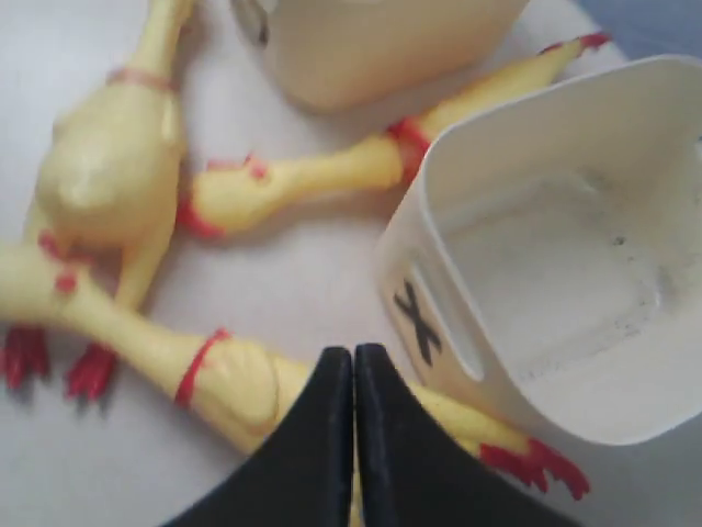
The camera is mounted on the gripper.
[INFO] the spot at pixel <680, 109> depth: 36 cm.
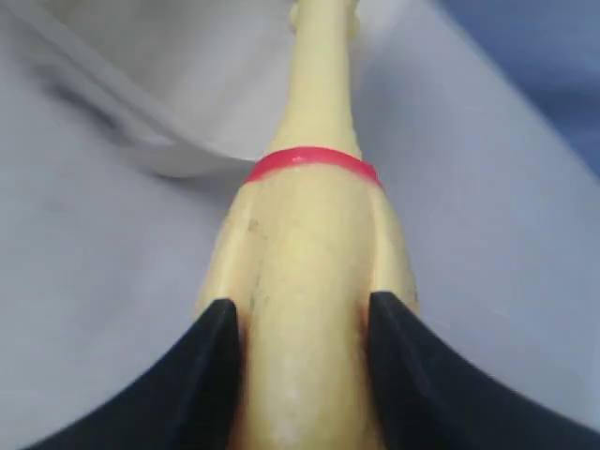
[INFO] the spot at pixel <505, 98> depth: 66 cm.
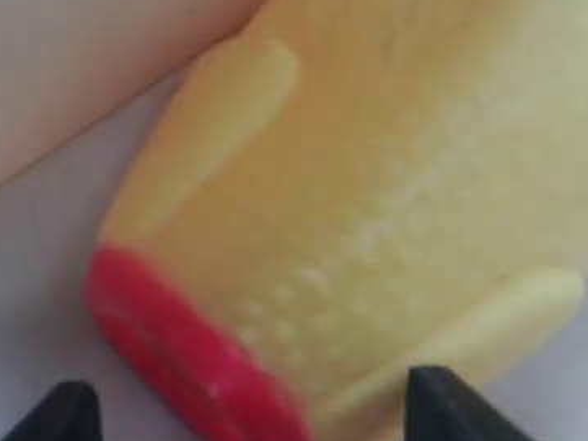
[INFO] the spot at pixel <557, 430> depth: 17 cm.
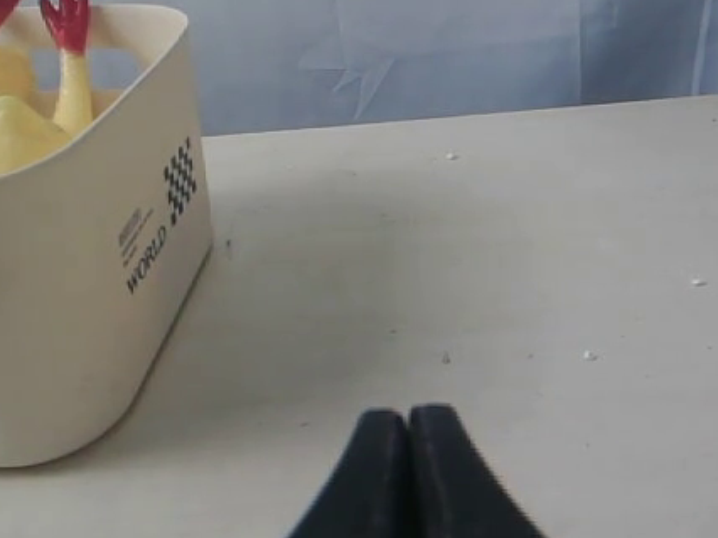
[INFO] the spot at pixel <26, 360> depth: 36 cm.
